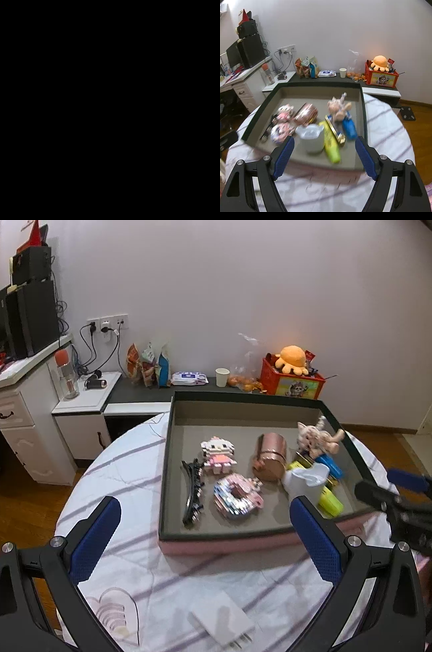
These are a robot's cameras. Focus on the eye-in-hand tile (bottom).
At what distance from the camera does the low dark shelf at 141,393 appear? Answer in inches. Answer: The camera is 39.2 in from the low dark shelf at 141,393.
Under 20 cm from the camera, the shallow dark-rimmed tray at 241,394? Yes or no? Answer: No.
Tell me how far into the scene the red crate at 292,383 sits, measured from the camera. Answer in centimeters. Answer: The depth is 102.1 cm.
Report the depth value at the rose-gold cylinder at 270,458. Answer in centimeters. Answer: About 25.3 cm.
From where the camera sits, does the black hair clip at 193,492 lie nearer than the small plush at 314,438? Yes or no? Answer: Yes.
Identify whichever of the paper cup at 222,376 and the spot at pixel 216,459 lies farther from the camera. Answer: My answer is the paper cup at 222,376.
